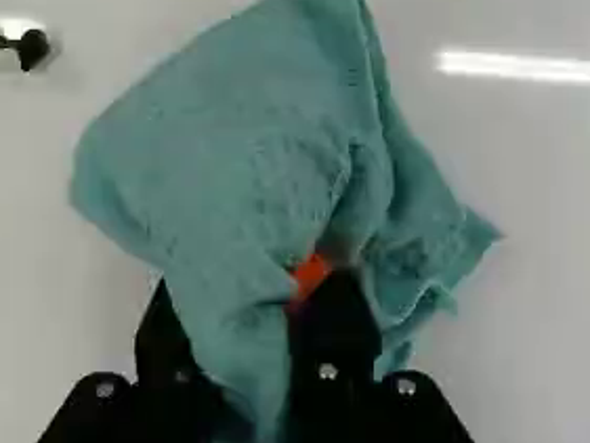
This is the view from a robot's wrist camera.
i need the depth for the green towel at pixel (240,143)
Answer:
11.6 centimetres
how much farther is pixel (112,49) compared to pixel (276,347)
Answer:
10.6 centimetres
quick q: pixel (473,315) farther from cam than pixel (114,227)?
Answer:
Yep
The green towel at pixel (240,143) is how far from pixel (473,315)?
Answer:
14.9 centimetres
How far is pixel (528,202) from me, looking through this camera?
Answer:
22.8 centimetres
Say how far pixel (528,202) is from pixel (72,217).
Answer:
19.9 centimetres
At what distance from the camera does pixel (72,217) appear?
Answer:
21.3 centimetres
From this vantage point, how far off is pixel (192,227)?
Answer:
11.2 centimetres
